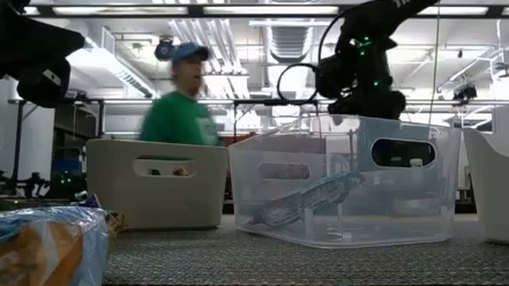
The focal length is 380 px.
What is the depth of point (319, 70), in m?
0.70
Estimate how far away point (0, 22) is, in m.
0.35
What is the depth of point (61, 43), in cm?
35.7
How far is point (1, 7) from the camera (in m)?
0.35
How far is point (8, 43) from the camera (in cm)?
34.6
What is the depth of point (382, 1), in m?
0.63
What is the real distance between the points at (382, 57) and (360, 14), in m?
0.08
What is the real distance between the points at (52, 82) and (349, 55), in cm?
46.3
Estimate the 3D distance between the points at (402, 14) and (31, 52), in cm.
53.0
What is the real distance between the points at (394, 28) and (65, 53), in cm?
51.2
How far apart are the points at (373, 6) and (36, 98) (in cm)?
51.4
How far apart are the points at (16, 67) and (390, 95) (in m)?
0.46
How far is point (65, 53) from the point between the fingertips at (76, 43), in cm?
1.6
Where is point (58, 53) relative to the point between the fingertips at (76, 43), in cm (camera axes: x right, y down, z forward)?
-1.7, 1.0, -0.1
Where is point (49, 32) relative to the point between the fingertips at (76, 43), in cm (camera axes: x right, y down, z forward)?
-2.3, -0.8, -0.7
